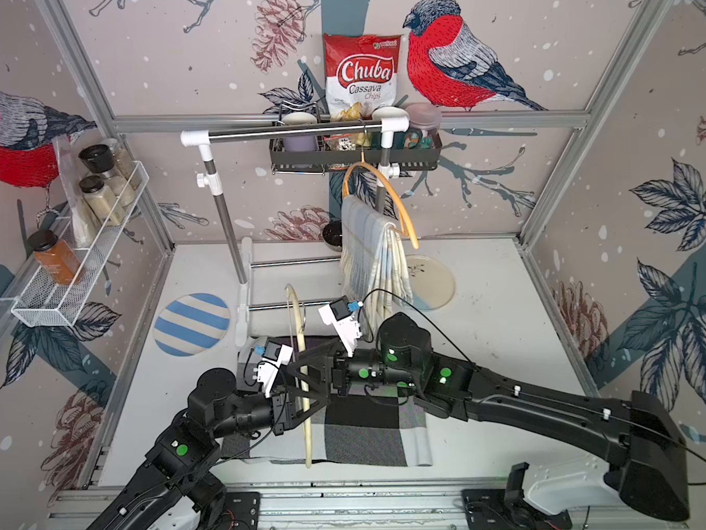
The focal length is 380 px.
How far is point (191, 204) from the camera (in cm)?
117.5
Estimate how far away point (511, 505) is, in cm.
66.0
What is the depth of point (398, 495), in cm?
77.7
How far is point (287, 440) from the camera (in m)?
0.83
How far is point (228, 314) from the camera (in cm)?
104.8
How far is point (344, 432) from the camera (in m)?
0.84
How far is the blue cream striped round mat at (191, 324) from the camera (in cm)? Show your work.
Physical size: about 21.4 cm
Endpoints: (152, 324), (230, 324)
Apparent size = 230 - 152 = 78 px
Depth = focal length * physical size / apparent size = 380 * 21.4 / 78 = 104.3 cm
